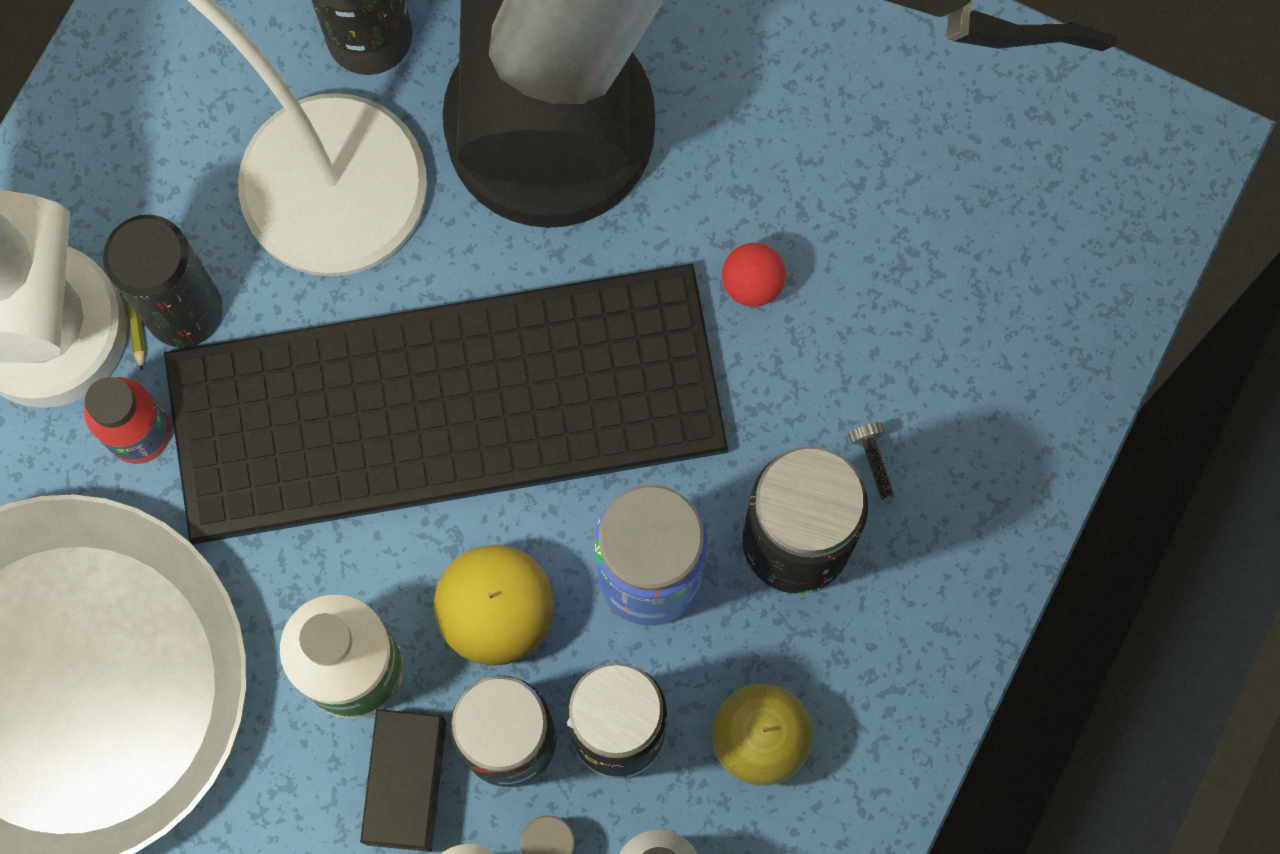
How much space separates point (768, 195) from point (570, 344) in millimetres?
173

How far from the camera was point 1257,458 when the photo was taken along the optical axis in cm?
147.1

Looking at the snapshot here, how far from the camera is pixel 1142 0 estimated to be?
2.559 metres

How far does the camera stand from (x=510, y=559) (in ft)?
5.028

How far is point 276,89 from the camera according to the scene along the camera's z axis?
1.458m

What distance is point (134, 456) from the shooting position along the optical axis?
1.586 metres

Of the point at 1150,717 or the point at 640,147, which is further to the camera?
the point at 640,147

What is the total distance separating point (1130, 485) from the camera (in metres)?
2.147

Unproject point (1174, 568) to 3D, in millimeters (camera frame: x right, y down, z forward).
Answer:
(352, 93, 1598)

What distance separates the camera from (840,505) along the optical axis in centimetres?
145.5

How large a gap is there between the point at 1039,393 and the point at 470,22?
1.473ft

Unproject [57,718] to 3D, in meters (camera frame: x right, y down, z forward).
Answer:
(-0.377, 0.188, 1.568)

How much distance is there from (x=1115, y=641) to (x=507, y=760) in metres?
0.493

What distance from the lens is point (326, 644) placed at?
1.435 m

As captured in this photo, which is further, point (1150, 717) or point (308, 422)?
point (308, 422)

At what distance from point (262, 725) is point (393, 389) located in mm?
235
